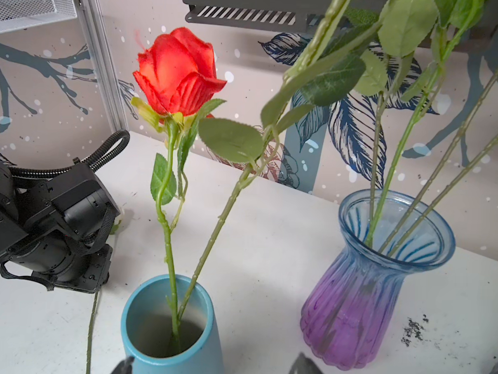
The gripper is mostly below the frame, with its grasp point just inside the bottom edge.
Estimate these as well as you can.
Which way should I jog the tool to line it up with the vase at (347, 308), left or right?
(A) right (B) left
A
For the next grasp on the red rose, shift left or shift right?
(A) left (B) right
A
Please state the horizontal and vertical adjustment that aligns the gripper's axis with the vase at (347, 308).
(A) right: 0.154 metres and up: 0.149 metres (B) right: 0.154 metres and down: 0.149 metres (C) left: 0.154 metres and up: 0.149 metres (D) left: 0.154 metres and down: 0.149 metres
B
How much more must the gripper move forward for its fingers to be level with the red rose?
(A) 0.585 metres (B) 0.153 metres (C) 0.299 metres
B
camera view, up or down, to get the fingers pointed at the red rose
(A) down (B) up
B
